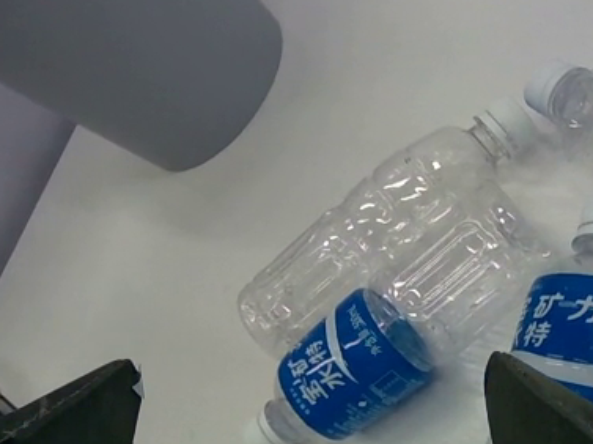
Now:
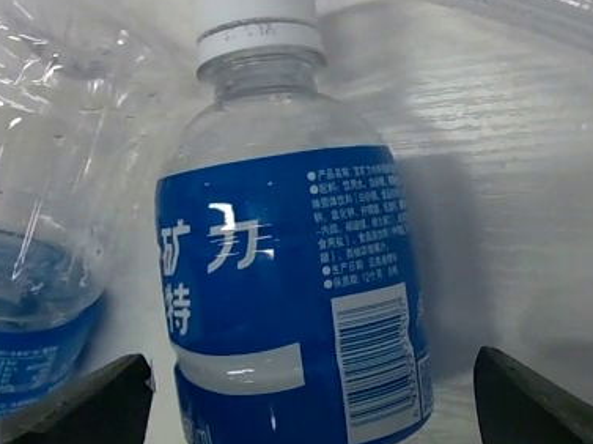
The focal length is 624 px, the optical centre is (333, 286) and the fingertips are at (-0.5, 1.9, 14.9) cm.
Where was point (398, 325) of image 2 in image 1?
out of view
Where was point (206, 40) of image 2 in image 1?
[588, 225]
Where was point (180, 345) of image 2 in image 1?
[531, 352]
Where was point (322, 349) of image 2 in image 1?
out of view
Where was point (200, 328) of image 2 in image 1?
[550, 344]
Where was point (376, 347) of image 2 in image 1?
out of view
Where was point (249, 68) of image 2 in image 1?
out of view
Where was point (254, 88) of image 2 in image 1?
out of view
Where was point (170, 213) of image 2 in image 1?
[551, 289]
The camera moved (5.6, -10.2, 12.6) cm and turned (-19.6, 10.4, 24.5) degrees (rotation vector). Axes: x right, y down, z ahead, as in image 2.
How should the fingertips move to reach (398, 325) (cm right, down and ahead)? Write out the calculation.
In image 1: out of view, so can't triangulate
Depth by eye ~ 13.6 cm
Right of the camera = (x - centre x) * depth / focal length = (398 - 333) * 13.6 / 624 = 1.4 cm
Down from the camera = (y - centre y) * depth / focal length = (325 - 286) * 13.6 / 624 = 0.8 cm
From the fingertips = (right, down, depth) - fingertips = (1.4, 0.8, 13.6) - (-0.5, 1.9, 14.9) = (1.9, -1.1, -1.3) cm
Between the fingers? maybe
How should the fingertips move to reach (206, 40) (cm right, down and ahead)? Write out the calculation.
In image 1: (588, 225)
Lens distortion: small
Without the rotation = (588, 225) rotated by (19.6, -10.4, -24.5) degrees = (391, -80)
Shift in x = 391 - 206 = 185 px
Pixels from centre = 391 - 333 = 58 px
Depth = (focal length * move right - pixels from centre * move ahead) / shift = (624 * 5.6 - 58 * 12.6) / 185 = (3494.4 - 730.8) / 185 = 2763.6 / 185 = 14.9 cm
Right of the camera = (x - centre x) * depth / focal length = (206 - 333) * 14.9 / 624 = -3.0 cm
Down from the camera = (y - centre y) * depth / focal length = (40 - 286) * 14.9 / 624 = -5.9 cm
From the fingertips = (right, down, depth) - fingertips = (-3.0, -5.9, 14.9) - (-0.5, 1.9, 14.9) = (-2.5, -7.8, 0.0) cm
Between the fingers? no
